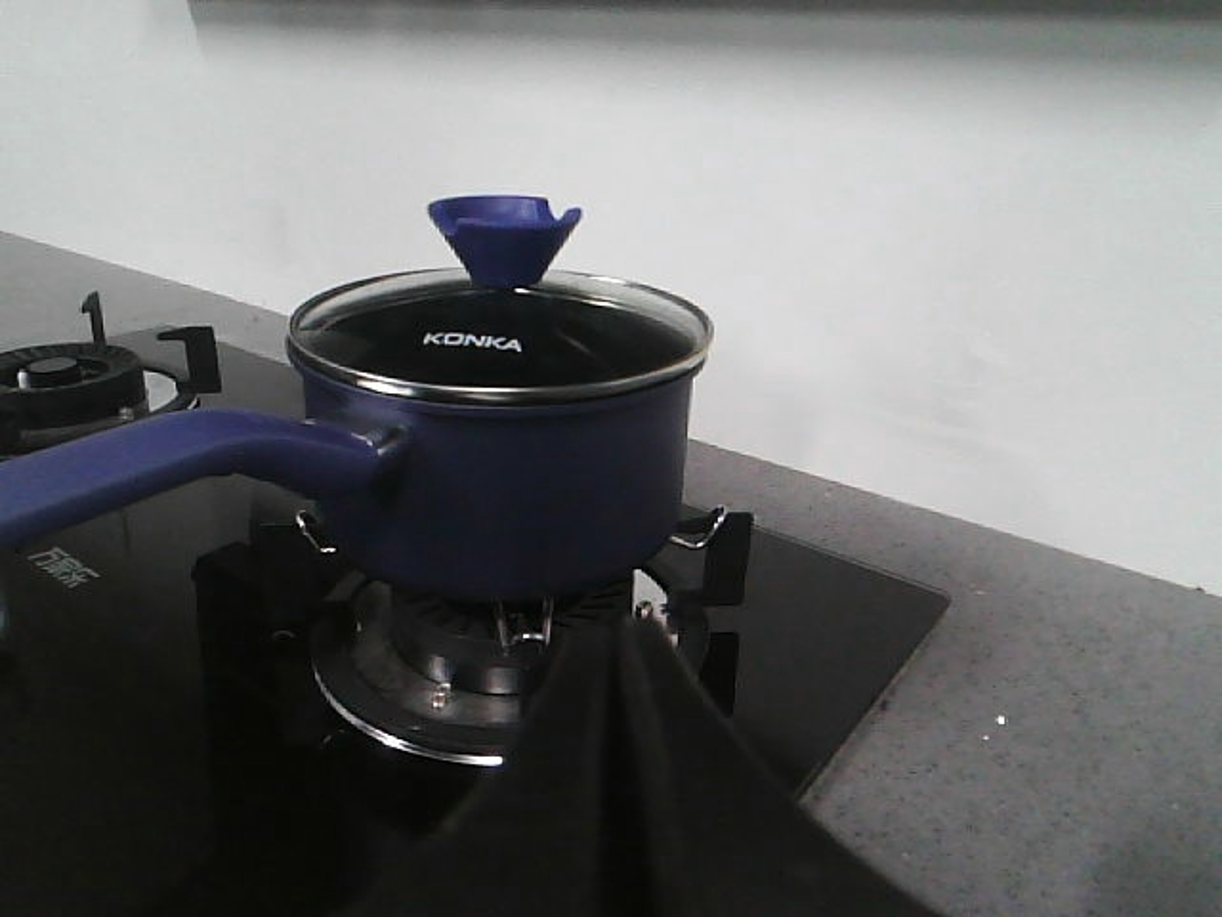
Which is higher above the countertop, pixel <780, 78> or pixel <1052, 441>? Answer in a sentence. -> It's pixel <780, 78>.
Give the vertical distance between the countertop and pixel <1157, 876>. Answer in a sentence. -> Its height is 0.0 centimeters.
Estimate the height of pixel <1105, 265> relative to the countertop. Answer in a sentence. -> It's 16.4 centimeters up.
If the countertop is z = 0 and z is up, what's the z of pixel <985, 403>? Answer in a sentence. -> Its height is 7.4 centimeters.
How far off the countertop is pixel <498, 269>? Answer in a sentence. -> Its height is 17.5 centimeters.
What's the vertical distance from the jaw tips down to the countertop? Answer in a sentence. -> I'd estimate 18.6 centimeters.
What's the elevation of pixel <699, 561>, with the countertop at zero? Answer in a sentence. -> Its height is 3.5 centimeters.
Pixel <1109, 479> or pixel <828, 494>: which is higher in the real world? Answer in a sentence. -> It's pixel <1109, 479>.
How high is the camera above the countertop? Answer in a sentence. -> The camera is at 26.2 centimeters.
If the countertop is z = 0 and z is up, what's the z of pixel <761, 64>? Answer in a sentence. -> Its height is 25.1 centimeters.
